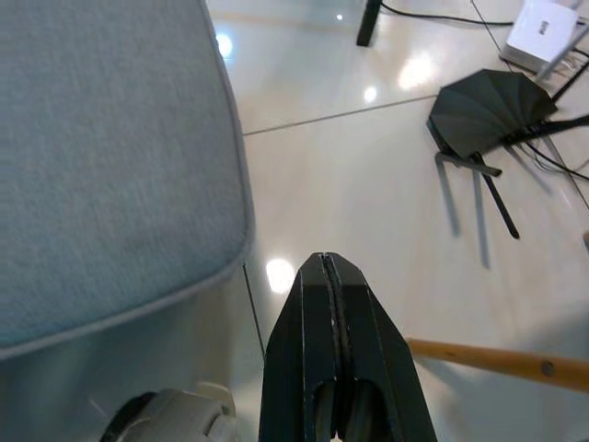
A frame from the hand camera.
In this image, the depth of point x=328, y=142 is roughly 25 in.
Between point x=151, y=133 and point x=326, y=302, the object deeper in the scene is point x=151, y=133.
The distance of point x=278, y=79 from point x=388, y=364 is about 26 in.
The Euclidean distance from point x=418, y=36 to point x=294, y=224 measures 19 in.
